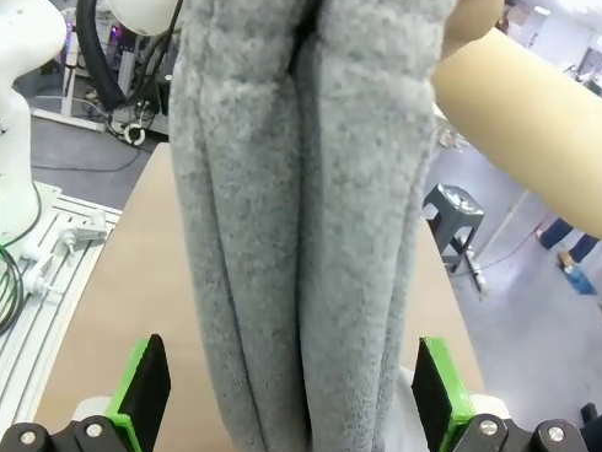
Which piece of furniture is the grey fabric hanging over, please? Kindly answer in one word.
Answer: Table
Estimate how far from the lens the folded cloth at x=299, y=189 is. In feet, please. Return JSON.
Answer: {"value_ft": 0.3}
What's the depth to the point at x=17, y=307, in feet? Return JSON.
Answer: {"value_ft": 1.9}
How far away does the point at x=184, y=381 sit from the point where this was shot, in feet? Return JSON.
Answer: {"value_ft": 1.6}
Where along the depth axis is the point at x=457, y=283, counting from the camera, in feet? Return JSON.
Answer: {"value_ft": 7.9}
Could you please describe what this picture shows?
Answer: A gripper with black and green fingers is in front of a hanging piece of grey fabric above a tan tabletop, with a stool and a person's legs in the background of a workspace.
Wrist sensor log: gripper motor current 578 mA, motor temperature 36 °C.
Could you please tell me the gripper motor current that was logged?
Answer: 578 mA
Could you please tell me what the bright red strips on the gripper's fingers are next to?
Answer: The strips are green, not red; they're next to the black finger pads.
